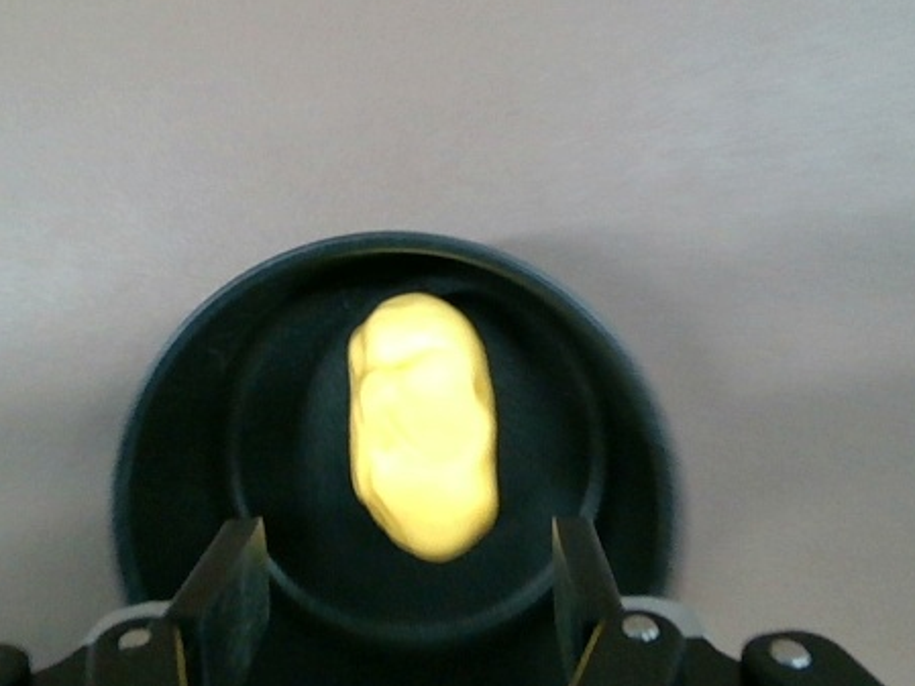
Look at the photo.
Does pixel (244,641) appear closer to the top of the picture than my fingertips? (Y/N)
N

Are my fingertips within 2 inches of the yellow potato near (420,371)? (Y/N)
N

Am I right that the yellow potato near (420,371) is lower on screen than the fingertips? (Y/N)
N

